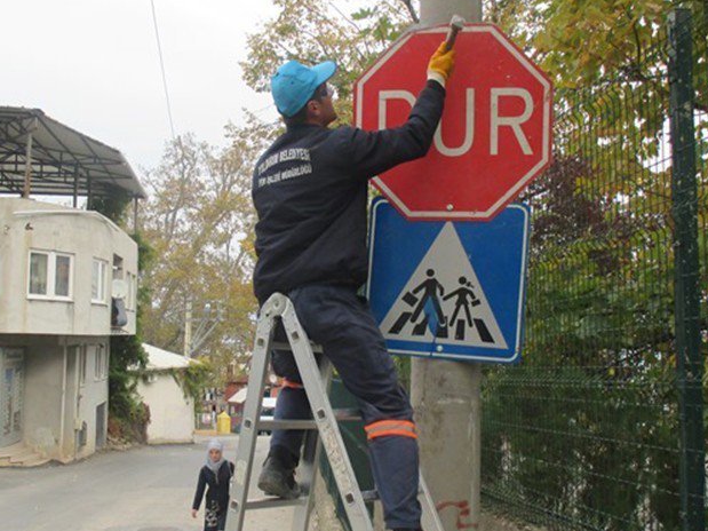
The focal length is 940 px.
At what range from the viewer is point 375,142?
313cm

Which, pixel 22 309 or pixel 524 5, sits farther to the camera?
pixel 22 309

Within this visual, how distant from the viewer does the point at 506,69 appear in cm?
324

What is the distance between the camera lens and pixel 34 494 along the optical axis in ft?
74.7

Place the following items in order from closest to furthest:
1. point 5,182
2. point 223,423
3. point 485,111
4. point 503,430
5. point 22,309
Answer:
point 485,111 → point 503,430 → point 22,309 → point 5,182 → point 223,423

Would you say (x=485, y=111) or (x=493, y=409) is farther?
(x=493, y=409)

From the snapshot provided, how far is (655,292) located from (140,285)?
4334 cm

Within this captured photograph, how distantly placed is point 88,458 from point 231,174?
25.9 metres

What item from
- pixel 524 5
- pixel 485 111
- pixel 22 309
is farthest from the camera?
pixel 22 309

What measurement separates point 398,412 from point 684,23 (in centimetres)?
201

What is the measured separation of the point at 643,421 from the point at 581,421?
1.74 feet

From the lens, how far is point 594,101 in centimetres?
454

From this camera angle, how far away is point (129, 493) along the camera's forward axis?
22.6m

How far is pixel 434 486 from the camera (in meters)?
3.08

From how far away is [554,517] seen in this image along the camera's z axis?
462 cm

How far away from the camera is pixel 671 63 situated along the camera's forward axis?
3.81m

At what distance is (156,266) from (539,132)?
5608cm

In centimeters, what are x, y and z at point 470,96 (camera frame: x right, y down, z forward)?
(40, -58, 324)

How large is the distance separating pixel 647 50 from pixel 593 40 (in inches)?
57.5

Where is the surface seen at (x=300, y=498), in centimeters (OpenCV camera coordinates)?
(-20, 87, 349)

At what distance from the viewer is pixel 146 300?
1825 inches

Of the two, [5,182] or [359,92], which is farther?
[5,182]

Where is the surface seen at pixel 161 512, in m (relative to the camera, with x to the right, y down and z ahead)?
(-3.83, 4.91, 18.60)
